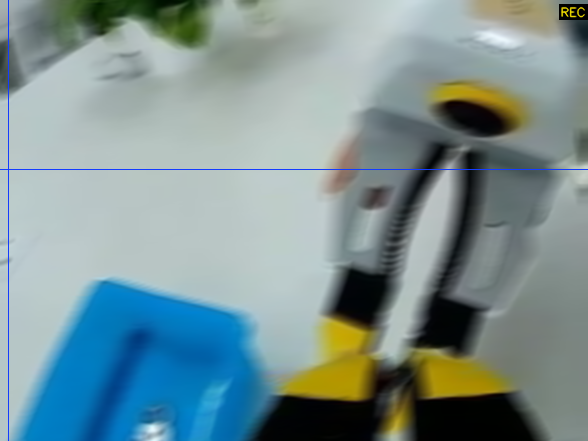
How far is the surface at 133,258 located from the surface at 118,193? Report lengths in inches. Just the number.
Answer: 4.4
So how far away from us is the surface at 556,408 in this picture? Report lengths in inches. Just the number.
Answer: 7.3
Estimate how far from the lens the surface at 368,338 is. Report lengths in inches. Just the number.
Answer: 5.9
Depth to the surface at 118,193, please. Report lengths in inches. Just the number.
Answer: 16.5
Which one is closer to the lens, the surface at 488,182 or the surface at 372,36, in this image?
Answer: surface at 488,182
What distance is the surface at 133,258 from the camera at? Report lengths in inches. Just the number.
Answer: 13.4
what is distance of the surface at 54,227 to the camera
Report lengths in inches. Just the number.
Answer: 15.3
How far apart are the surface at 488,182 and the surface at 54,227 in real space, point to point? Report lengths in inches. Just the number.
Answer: 17.0
